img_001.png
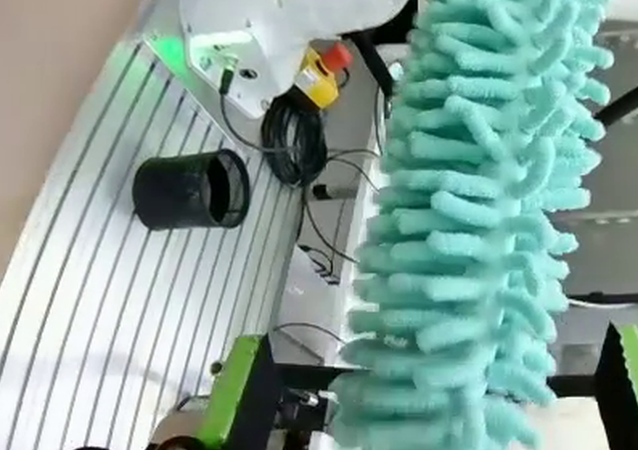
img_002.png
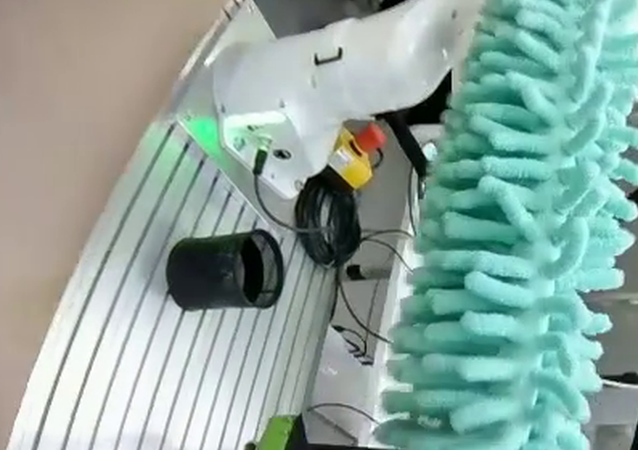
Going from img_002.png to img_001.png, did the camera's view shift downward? yes
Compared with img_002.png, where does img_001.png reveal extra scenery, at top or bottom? bottom
